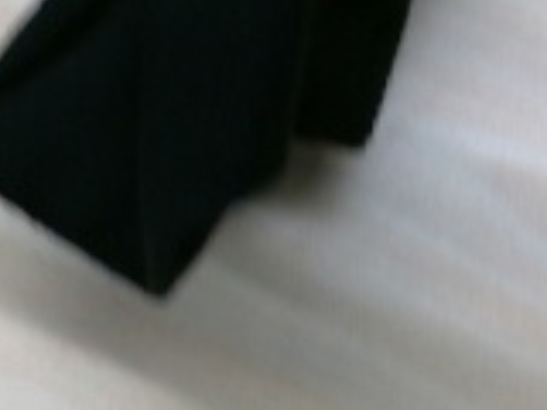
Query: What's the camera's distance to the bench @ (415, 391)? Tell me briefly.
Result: Depth: 17.3cm.
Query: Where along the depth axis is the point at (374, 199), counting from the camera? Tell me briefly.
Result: I'd say 18.3cm.
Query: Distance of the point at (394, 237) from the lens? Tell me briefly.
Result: About 18.1cm.
